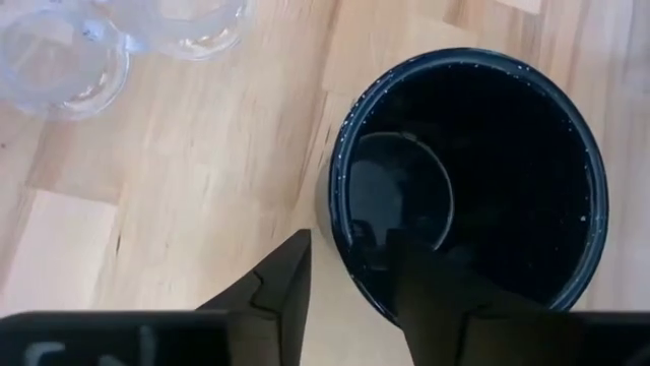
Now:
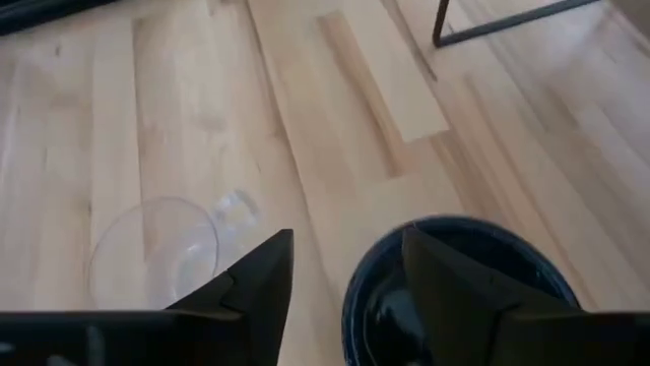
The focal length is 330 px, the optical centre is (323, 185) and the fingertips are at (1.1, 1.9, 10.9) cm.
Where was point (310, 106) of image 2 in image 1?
out of view
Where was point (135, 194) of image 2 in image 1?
out of view
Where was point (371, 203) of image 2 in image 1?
[410, 35]
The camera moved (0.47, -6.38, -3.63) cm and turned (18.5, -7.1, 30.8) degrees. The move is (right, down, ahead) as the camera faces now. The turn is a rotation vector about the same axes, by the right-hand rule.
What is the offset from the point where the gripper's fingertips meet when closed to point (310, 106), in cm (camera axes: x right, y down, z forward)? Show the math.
Match in image 1: out of view, so can't triangulate
Estimated depth ≈ 30.3 cm
Right of the camera = (x - centre x) * depth / focal length = (310 - 323) * 30.3 / 330 = -1.2 cm
Down from the camera = (y - centre y) * depth / focal length = (106 - 185) * 30.3 / 330 = -7.3 cm
From the fingertips = (right, down, depth) - fingertips = (-1.2, -7.3, 30.3) - (1.1, 1.9, 10.9) = (-2.3, -9.2, 19.4) cm
Between the fingers? no
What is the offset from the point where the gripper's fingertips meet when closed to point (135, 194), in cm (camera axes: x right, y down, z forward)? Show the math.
Match in image 1: out of view, so can't triangulate
Estimated depth ≈ 28.5 cm
Right of the camera = (x - centre x) * depth / focal length = (135 - 323) * 28.5 / 330 = -16.2 cm
Down from the camera = (y - centre y) * depth / focal length = (194 - 185) * 28.5 / 330 = 0.8 cm
From the fingertips = (right, down, depth) - fingertips = (-16.2, 0.8, 28.5) - (1.1, 1.9, 10.9) = (-17.3, -1.1, 17.6) cm
Between the fingers? no
